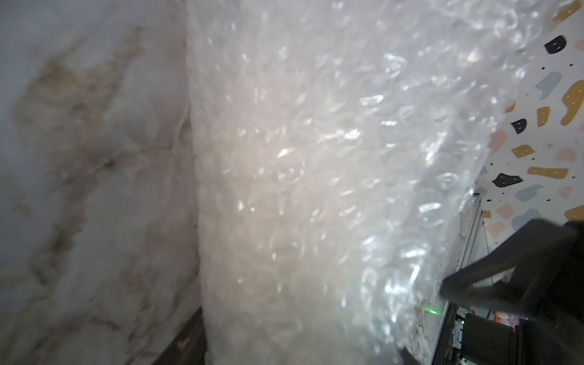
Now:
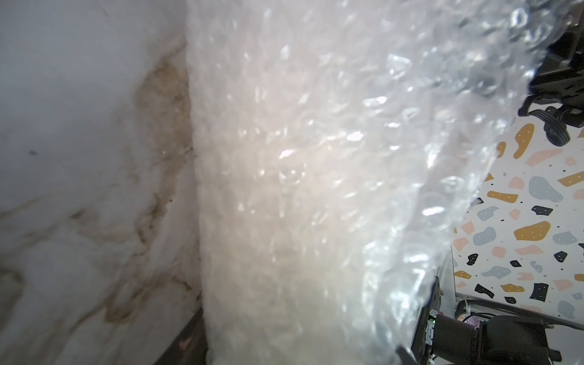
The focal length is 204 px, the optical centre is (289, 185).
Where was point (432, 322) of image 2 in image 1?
[461, 323]
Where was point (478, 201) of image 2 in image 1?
[516, 179]
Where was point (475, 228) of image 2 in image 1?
[514, 211]
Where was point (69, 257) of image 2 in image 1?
out of view
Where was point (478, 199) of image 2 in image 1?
[516, 178]
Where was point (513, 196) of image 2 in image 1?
[562, 171]
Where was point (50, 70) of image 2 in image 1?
out of view
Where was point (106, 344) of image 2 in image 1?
out of view
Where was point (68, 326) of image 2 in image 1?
out of view
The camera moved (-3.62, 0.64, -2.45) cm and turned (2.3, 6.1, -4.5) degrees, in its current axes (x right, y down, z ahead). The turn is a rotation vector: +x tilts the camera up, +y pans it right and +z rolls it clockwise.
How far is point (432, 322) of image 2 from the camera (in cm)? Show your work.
Match in image 1: (461, 323)
Lens distortion: small, but non-square pixels can throw off triangulation
Depth by eye ≈ 35.1 cm
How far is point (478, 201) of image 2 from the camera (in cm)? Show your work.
Match in image 1: (516, 179)
Lens distortion: small
Without the rotation = (516, 179) rotated by (-2.3, -6.1, 4.5) degrees = (472, 203)
Shift in x = 472 - 478 = -6 px, too small to triangulate
Depth by eye ≈ 49.7 cm
